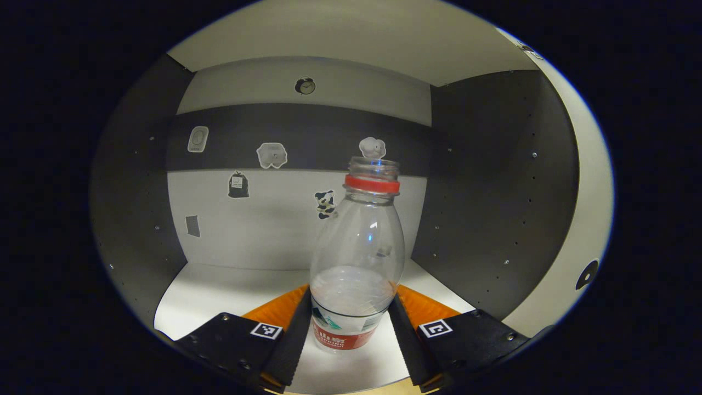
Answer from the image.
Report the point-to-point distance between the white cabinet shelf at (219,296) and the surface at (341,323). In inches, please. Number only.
8.9

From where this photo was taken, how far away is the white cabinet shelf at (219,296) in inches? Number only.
6.9

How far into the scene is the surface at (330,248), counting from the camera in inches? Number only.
3.6

